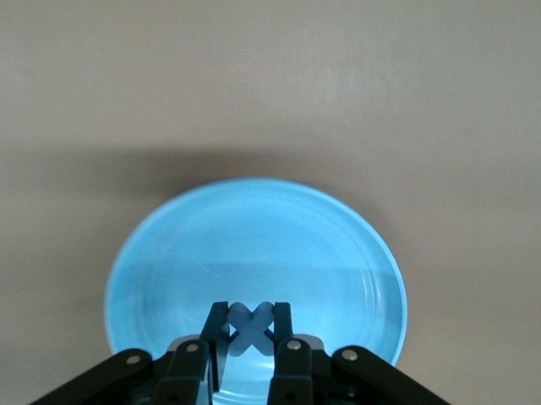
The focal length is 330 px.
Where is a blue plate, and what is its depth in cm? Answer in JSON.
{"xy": [250, 242], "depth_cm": 22.0}
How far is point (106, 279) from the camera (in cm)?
23.1
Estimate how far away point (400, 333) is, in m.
0.21
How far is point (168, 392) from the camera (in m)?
0.09
